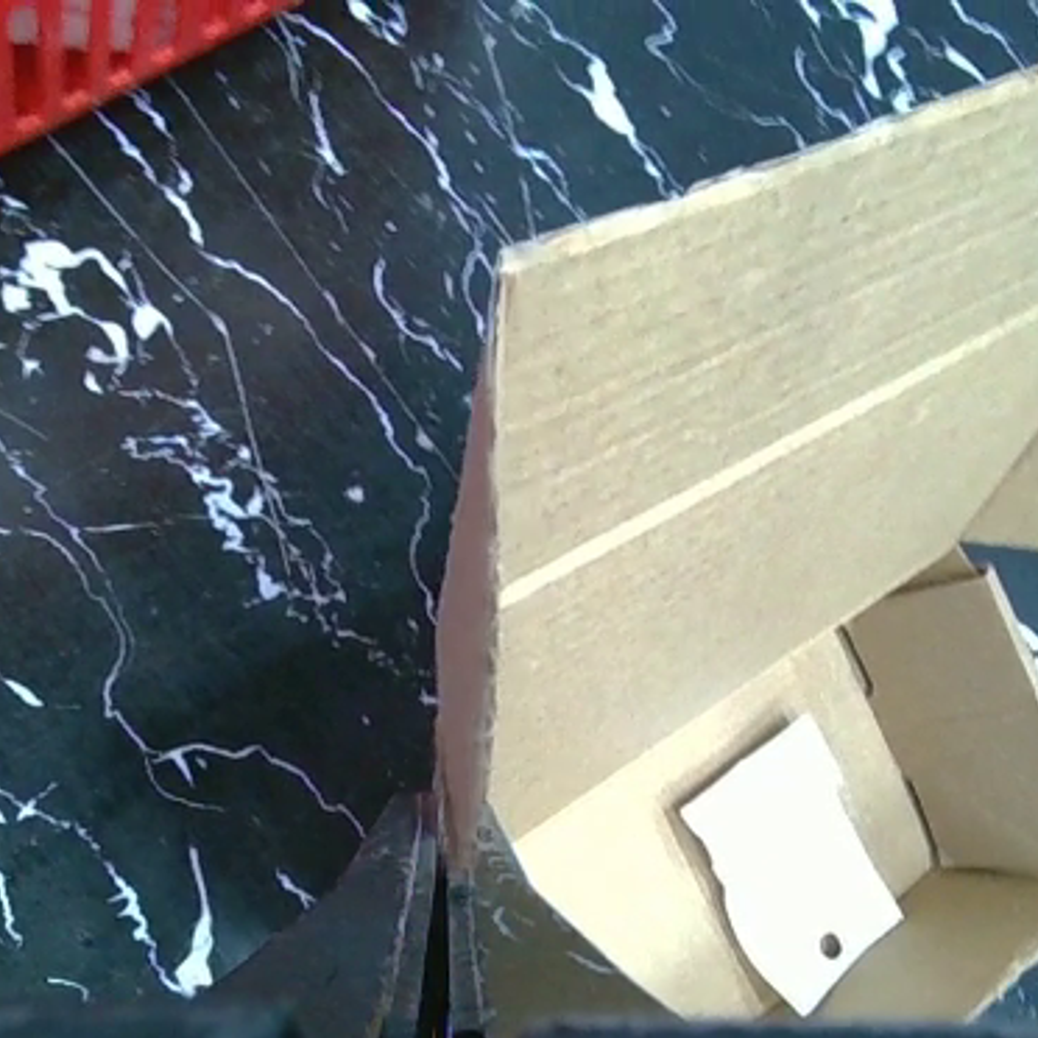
Of two statements, 'the small white tag at (805, 899) is left of the centre' and 'the small white tag at (805, 899) is right of the centre', which is false, the second or the first?
A: the first
B: the second
=> A
Is a rightward sweep from the image centre the one that risks meeting the cardboard at (980, 355)?
A: yes
B: no
=> A
